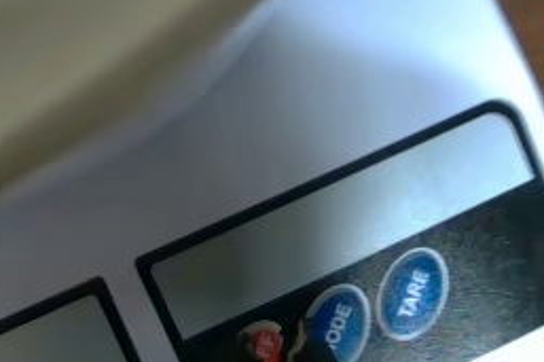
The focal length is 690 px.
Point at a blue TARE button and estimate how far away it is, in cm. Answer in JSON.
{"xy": [411, 297], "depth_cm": 11.2}
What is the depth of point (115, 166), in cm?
10.8
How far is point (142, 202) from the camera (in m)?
0.109
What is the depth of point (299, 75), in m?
0.112
